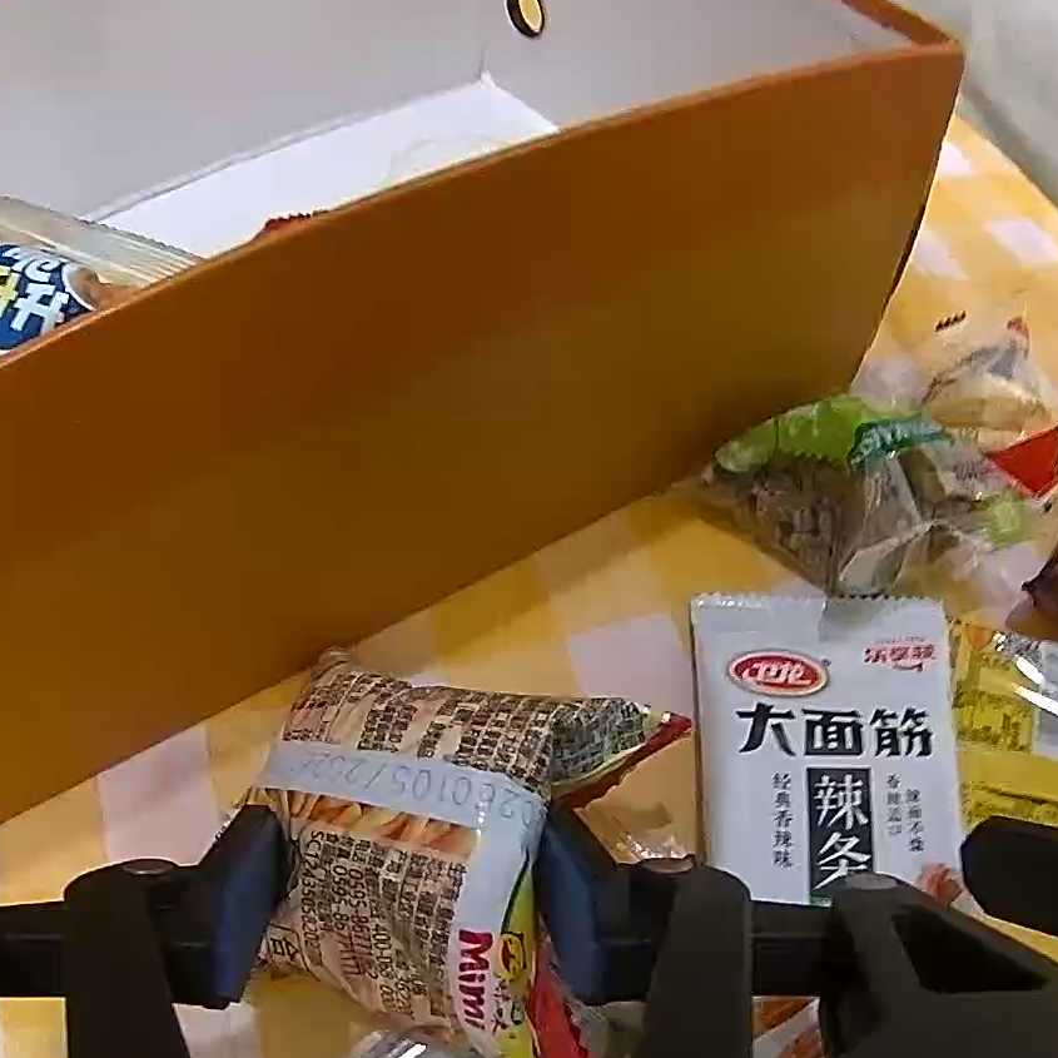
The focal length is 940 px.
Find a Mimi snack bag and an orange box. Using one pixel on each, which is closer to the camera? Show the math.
Mimi snack bag: pixel (407, 795), depth ≈ 13.7 cm
Orange box: pixel (657, 224), depth ≈ 15.8 cm
Comparison: 13.7 < 15.8
Closer: Mimi snack bag
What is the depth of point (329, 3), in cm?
28.8
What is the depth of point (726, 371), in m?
0.209
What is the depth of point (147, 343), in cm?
12.4
